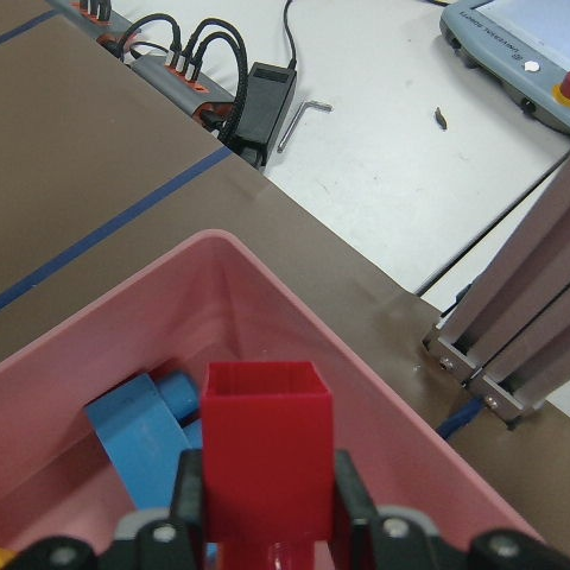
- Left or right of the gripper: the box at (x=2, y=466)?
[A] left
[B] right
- [A]
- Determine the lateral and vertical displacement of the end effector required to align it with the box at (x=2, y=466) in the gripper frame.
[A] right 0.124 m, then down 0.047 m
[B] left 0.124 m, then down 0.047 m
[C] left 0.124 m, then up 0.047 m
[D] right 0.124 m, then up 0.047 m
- [B]
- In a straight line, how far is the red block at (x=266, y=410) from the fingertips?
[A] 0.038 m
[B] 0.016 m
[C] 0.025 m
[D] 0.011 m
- [A]
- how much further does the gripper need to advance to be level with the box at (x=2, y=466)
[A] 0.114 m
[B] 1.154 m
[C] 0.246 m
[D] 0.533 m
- [A]
